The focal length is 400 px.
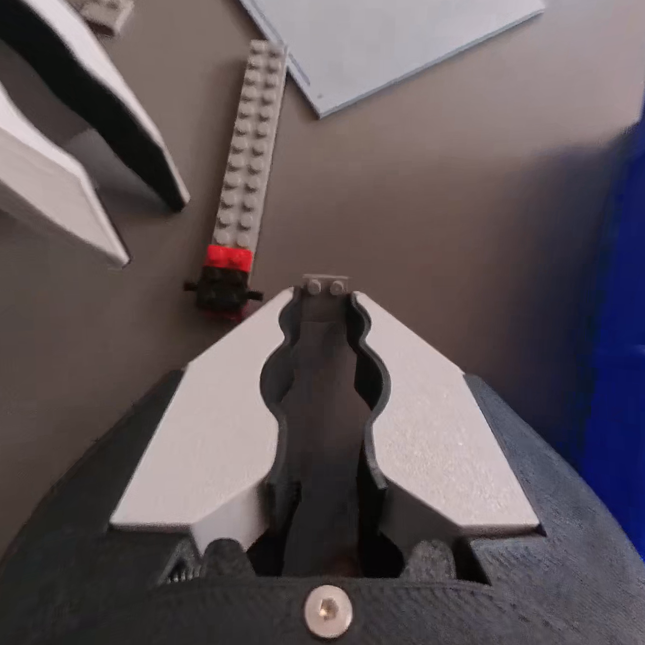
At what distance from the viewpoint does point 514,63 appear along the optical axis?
0.617 feet

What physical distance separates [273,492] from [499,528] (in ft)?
0.124

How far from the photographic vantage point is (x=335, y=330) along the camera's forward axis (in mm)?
153

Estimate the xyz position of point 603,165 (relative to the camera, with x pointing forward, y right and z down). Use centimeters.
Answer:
(17.7, 12.4, -6.9)

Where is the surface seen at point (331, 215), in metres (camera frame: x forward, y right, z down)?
(0.165, 0.004, -0.043)

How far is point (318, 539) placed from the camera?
0.135m

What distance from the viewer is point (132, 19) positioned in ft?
0.604

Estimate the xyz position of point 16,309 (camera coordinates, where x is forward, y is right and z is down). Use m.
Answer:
(0.150, -0.111, -0.004)

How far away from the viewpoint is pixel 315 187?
6.61 inches

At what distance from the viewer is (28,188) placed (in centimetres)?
10.0

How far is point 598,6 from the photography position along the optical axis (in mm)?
198

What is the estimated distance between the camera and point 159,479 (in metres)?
0.070

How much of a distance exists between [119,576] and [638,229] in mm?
162

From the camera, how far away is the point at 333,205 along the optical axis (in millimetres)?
167
